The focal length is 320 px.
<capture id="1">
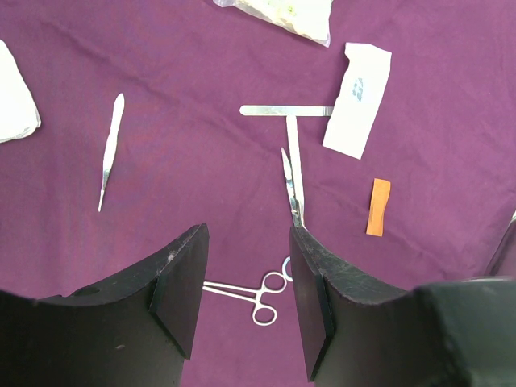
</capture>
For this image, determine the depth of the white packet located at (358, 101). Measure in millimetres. 309
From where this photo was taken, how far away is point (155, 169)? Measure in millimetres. 277
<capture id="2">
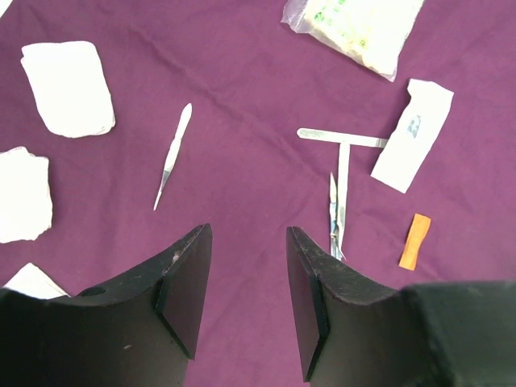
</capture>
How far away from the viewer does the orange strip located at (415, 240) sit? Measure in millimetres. 341
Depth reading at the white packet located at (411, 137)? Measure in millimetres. 317
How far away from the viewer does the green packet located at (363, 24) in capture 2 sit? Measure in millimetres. 266
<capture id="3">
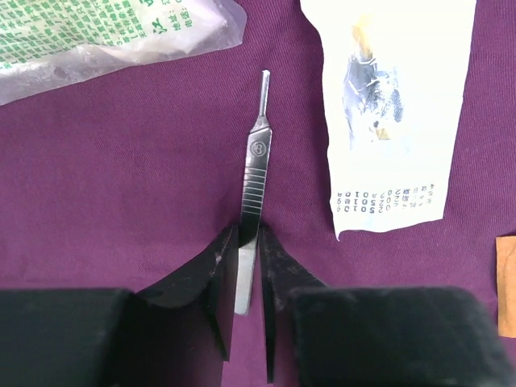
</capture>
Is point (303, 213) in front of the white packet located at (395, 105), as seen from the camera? No
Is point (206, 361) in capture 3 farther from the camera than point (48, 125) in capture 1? No
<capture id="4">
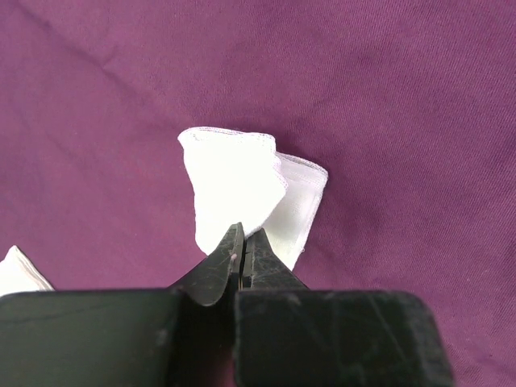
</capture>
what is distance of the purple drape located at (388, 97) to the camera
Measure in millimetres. 121
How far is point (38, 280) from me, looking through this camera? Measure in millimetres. 292
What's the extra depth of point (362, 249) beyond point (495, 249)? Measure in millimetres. 24
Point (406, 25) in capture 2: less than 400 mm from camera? Yes
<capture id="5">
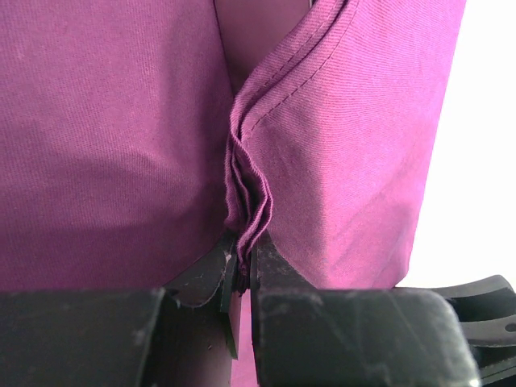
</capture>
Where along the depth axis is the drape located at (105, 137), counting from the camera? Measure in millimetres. 94
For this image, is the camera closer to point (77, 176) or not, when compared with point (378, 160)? Yes
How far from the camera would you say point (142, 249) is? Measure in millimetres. 118
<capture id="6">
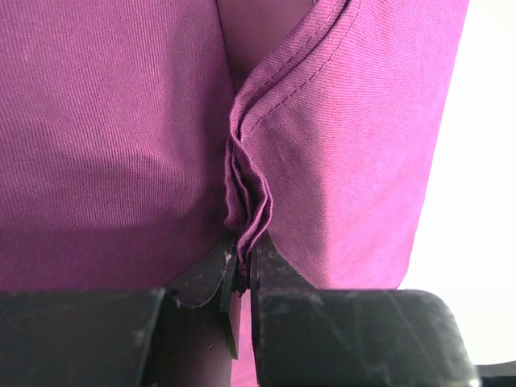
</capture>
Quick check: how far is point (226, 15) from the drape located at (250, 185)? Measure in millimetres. 63
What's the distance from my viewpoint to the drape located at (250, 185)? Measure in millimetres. 121
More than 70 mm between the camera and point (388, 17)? Yes
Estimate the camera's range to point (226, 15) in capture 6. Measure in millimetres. 115
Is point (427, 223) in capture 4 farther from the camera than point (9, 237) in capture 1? No
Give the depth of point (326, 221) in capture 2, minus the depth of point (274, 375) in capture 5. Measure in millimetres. 292
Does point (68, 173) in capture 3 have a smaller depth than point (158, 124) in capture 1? Yes
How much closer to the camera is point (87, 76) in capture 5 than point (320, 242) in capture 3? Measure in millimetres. 63
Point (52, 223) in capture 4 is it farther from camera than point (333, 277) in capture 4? Yes
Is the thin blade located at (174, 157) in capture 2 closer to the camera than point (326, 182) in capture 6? No
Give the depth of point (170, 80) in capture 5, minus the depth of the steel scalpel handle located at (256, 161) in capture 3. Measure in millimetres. -23
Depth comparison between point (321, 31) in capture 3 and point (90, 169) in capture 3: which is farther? point (90, 169) in capture 3
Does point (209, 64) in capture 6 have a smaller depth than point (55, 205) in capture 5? No
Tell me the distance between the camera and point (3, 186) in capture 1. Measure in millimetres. 249
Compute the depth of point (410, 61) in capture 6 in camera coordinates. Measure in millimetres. 137
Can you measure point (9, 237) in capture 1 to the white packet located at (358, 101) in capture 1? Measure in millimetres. 332
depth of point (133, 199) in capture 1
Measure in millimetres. 276
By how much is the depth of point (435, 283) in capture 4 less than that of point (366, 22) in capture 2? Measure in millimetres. 123
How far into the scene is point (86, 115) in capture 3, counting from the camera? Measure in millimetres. 127
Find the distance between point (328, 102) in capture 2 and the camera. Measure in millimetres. 302
